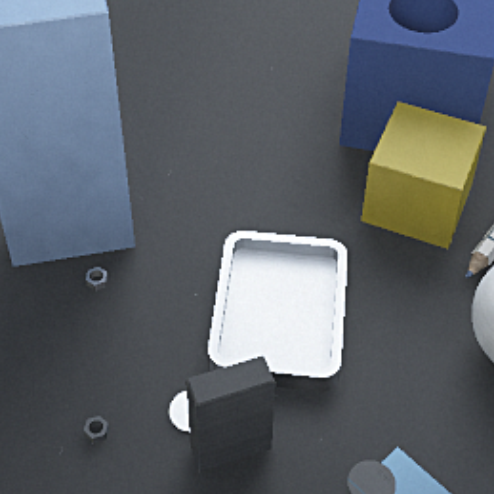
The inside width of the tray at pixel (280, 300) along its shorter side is 2.0 in.
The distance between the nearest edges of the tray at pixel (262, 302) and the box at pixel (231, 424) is 0.8 in.
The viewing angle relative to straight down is 37 deg.
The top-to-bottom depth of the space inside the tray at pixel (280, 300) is 0.3 in.
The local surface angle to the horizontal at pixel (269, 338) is 0 deg.
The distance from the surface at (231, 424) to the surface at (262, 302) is 3.4 in.
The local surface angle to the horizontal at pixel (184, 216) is 0 deg.
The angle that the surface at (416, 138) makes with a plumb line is 90 deg.
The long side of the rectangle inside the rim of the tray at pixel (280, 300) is 2.7 in.
